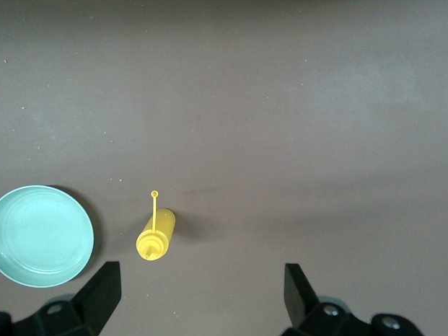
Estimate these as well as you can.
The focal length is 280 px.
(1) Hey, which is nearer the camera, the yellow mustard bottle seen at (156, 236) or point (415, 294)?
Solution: It's the yellow mustard bottle seen at (156, 236).
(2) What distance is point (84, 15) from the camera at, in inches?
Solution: 20.1 inches, roughly.
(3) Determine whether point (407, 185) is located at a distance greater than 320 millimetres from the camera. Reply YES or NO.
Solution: YES
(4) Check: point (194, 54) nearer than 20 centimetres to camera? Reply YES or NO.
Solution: NO
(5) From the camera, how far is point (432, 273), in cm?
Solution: Close to 59.7 centimetres.
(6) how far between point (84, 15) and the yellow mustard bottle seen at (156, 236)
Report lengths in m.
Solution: About 0.425 metres apart.
